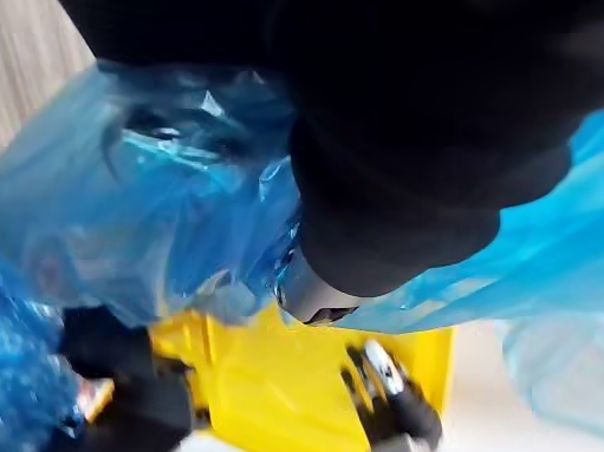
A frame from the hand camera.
The range from the camera to point (21, 23) is 560 mm.
As for point (307, 191) and point (502, 156), the farther away is point (307, 191).
The actual distance between point (307, 191) and point (21, 23) is close to 689 mm.
Of point (505, 205) and point (63, 126), the one with the larger depth is point (63, 126).
Between point (280, 0) and point (63, 126), the distance is 189 mm.
The estimated depth of point (501, 188) from the camera is 69 mm.
The Euclidean distance from point (502, 156) to point (505, 205) measures 15 mm.
The image puts point (280, 0) at a depth of 64 mm.
